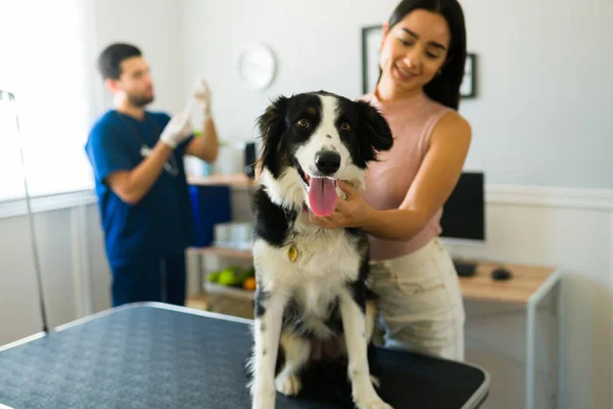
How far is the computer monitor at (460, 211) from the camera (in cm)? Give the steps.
Edges: (464, 171), (464, 240)
Actual span ≈ 35.0 cm
Apparent span = 240 − 171 = 69 px
Focal length ≈ 540 px
Depth = focal length × actual span ÷ apparent span = 540 × 35.0 ÷ 69 = 273.9 cm
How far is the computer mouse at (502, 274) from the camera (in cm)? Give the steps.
Edges: (491, 274), (511, 274)
Actual span ≈ 9.9 cm
Apparent span = 511 − 491 = 20 px
Depth = focal length × actual span ÷ apparent span = 540 × 9.9 ÷ 20 = 267.3 cm
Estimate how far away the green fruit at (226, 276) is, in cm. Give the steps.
Edges: (218, 277), (236, 277)
Actual span ≈ 11.6 cm
Apparent span = 236 − 218 = 18 px
Depth = focal length × actual span ÷ apparent span = 540 × 11.6 ÷ 18 = 348.0 cm
